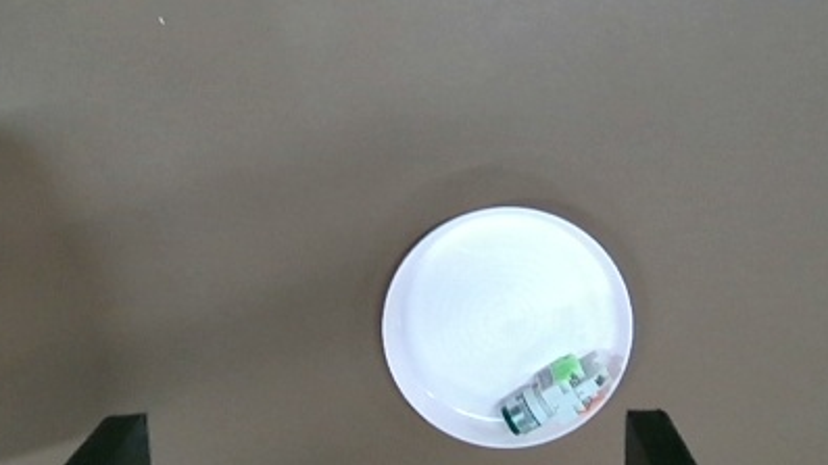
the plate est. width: 18.5 cm.
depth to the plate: 60.6 cm.
